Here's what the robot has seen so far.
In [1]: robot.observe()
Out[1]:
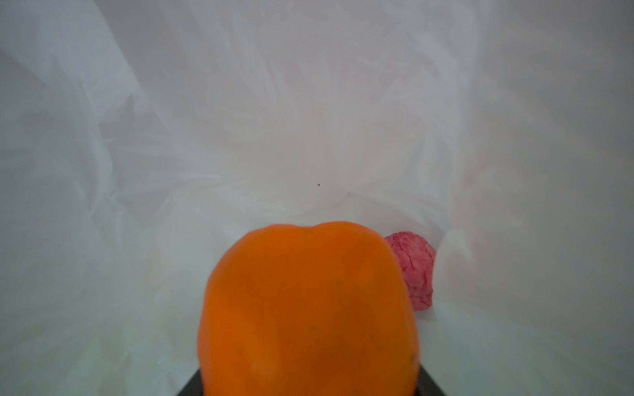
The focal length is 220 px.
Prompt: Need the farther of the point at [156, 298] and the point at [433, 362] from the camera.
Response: The point at [156, 298] lies farther out.

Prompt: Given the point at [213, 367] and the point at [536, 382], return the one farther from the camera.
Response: It would be the point at [536, 382].

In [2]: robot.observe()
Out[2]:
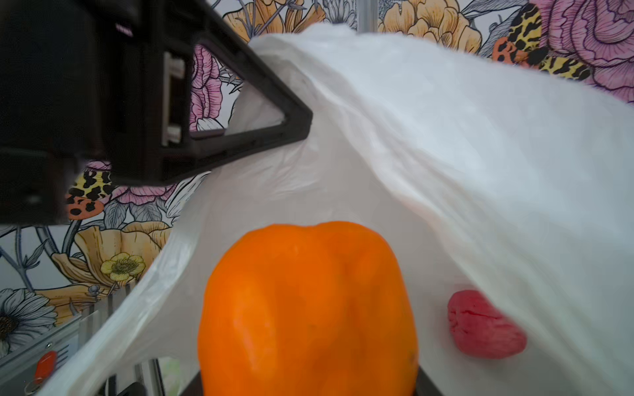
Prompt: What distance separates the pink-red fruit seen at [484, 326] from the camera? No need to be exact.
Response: Its depth is about 9 inches.

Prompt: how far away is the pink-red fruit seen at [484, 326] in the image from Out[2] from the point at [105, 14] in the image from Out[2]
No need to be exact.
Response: About 13 inches, straight-line.

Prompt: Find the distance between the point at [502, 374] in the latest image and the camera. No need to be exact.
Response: Looks like 10 inches.

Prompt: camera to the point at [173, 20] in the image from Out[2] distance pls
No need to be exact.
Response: It's 3 inches away.

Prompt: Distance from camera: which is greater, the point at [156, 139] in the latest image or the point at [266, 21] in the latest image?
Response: It's the point at [266, 21] in the latest image.

